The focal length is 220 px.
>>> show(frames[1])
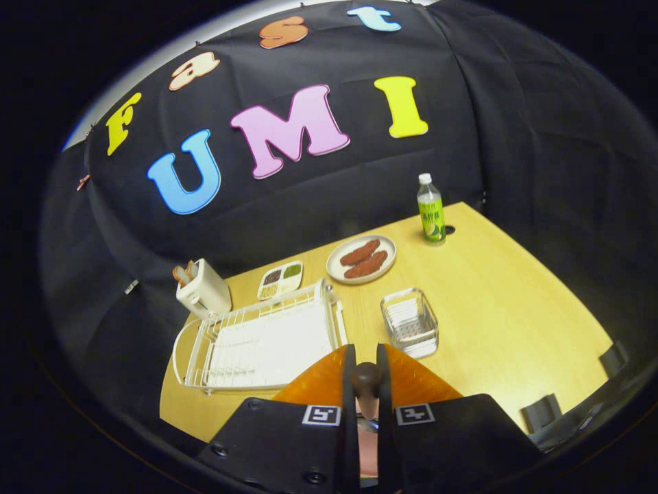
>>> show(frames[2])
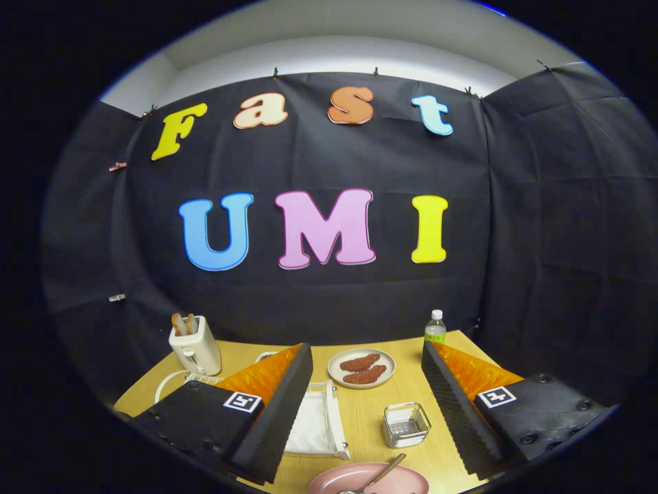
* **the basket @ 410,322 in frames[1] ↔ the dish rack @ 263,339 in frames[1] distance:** 34.8 cm
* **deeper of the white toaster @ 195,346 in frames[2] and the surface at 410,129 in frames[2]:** the surface at 410,129 in frames[2]
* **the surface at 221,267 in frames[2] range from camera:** 76.6 cm
